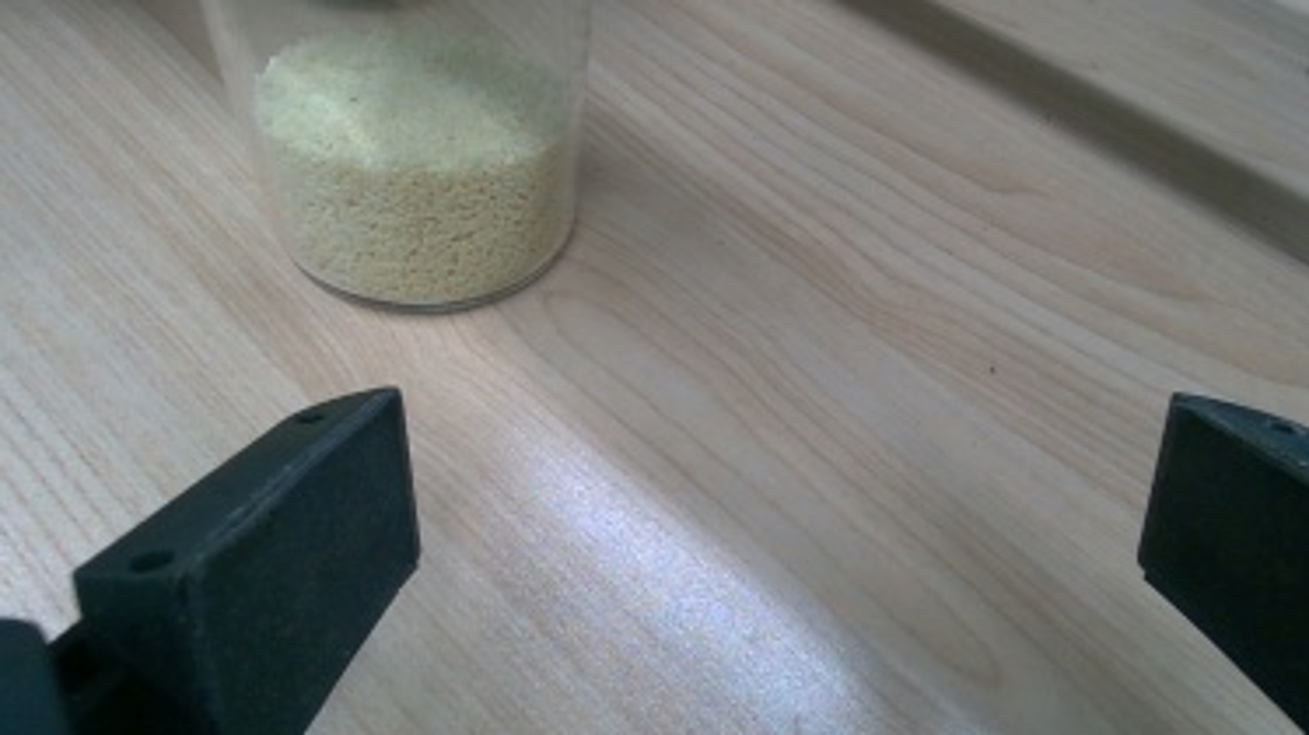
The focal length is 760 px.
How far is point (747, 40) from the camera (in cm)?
23.0
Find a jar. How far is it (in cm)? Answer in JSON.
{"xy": [397, 43], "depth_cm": 10.3}
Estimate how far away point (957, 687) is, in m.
0.115
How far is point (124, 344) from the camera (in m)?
0.124
